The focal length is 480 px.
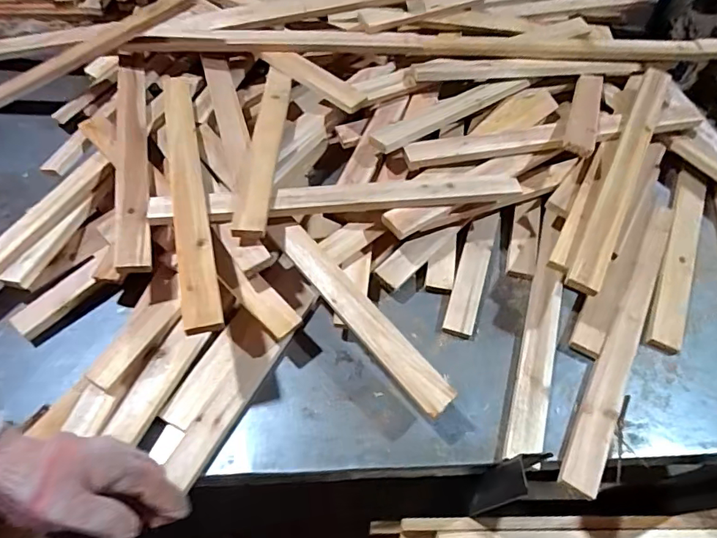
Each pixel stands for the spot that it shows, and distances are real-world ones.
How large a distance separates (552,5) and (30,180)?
976 mm

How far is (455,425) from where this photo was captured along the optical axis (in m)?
0.589

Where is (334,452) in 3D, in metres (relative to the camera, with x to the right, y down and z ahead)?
(-0.029, 0.217, 0.567)

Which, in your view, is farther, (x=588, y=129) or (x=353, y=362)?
(x=588, y=129)

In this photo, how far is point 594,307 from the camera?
0.650 m

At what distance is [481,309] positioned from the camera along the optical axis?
67.3 centimetres

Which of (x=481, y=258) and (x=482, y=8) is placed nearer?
(x=481, y=258)

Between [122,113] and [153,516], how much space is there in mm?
589

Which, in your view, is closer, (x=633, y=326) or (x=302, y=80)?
(x=633, y=326)

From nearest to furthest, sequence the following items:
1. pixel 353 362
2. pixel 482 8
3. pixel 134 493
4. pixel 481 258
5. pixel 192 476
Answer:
pixel 134 493 → pixel 192 476 → pixel 353 362 → pixel 481 258 → pixel 482 8

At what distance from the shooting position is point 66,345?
24.69 inches

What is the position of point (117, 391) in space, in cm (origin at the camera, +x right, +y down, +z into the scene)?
(-28.0, 14.2, 55.7)

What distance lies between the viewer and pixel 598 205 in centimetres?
64.9

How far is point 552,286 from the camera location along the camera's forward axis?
2.201ft

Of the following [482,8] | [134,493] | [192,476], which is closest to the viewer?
[134,493]

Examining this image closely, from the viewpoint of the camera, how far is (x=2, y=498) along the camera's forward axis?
35.9 centimetres

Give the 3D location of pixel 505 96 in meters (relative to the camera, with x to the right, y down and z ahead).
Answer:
(0.242, -0.285, 0.793)

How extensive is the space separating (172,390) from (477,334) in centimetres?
39.6

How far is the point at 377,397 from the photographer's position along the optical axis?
60.6 cm

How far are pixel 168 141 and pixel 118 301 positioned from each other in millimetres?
248

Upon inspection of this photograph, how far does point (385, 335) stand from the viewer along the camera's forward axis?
0.573 metres

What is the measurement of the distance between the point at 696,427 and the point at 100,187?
0.854 m

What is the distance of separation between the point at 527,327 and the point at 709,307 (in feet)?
0.865
